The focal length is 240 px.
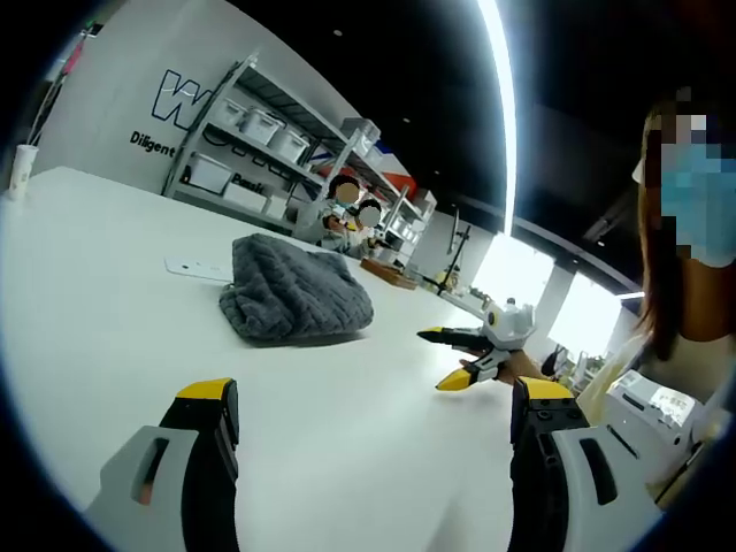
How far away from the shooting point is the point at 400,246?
495.4 cm

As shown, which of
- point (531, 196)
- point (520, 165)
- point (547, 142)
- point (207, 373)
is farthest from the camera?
point (531, 196)

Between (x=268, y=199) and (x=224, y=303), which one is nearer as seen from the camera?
(x=224, y=303)

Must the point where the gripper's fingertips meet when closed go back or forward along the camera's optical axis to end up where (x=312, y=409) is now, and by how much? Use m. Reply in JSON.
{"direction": "forward", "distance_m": 0.053}

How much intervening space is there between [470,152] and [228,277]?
382.1 centimetres

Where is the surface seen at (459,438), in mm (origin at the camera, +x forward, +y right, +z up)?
(213, 96, -181)

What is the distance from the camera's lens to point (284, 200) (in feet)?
7.919

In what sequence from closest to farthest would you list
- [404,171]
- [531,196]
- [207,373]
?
[207,373], [531,196], [404,171]

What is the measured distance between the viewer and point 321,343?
1.005ft

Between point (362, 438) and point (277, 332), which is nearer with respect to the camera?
point (362, 438)

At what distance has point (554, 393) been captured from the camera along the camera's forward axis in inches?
3.01

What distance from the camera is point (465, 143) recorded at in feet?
9.872

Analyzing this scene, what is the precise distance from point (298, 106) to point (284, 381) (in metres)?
2.511

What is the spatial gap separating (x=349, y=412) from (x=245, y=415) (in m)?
0.096

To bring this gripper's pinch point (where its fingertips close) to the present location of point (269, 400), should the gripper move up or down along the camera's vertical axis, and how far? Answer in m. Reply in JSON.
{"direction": "down", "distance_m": 0.049}

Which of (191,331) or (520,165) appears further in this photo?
(520,165)

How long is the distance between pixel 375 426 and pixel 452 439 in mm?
93

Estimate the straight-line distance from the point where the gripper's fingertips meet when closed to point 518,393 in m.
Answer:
0.081

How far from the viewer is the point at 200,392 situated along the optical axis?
0.075 meters

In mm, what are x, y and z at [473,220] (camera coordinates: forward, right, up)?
(5626, 2512, 1378)

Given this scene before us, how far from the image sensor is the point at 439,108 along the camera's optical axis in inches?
97.41

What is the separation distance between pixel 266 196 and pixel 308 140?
94.8cm

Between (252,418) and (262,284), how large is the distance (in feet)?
0.520

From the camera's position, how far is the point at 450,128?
110.71 inches

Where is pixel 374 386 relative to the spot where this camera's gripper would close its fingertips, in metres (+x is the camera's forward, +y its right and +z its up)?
(0.137, 0.004, -0.079)

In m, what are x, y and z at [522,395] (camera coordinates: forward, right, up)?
(0.088, 0.070, -0.056)

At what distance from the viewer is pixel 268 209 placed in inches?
91.39
